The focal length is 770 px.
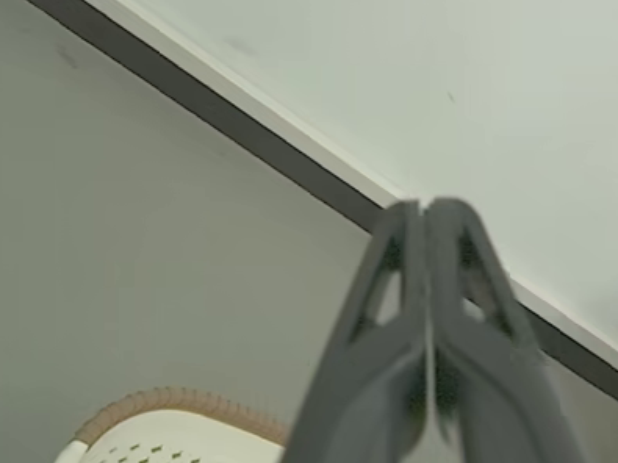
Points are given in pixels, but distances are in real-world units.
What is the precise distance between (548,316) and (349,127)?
338 millimetres

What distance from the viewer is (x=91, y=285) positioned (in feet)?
2.095

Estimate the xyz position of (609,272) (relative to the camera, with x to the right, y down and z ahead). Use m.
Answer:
(0.341, 0.049, 0.836)

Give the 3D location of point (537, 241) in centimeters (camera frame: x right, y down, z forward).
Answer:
(25.5, 1.2, 82.9)

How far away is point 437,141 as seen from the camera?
2.524 ft

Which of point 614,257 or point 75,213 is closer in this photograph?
point 75,213

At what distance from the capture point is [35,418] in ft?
1.836

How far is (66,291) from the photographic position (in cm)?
62.3

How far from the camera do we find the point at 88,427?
406mm

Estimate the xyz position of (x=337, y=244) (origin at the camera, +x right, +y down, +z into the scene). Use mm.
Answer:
(32, 14, 827)

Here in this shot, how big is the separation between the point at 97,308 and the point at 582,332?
0.563 m

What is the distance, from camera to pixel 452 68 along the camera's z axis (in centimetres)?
70.9

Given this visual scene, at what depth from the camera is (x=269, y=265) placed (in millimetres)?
759

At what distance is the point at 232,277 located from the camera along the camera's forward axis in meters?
0.723

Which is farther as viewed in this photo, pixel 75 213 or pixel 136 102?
pixel 136 102

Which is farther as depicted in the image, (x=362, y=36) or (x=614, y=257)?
(x=614, y=257)

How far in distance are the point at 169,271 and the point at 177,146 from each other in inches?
5.74

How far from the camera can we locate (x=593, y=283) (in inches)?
33.57

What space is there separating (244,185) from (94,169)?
157 millimetres

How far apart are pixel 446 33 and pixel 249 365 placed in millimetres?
346

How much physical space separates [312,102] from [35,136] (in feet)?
0.843
